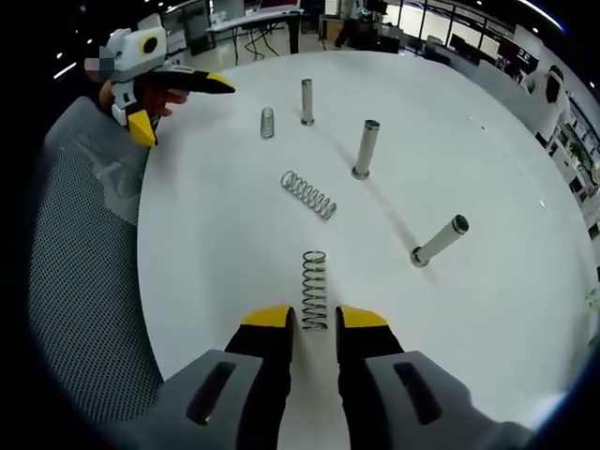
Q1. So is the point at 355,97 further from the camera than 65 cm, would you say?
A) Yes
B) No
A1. B)

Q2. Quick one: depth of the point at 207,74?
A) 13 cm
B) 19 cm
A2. B)

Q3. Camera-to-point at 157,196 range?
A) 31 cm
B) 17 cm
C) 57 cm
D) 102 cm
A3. B)

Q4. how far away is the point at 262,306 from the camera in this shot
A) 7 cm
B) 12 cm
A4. B)

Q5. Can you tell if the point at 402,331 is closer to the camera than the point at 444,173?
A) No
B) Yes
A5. B)

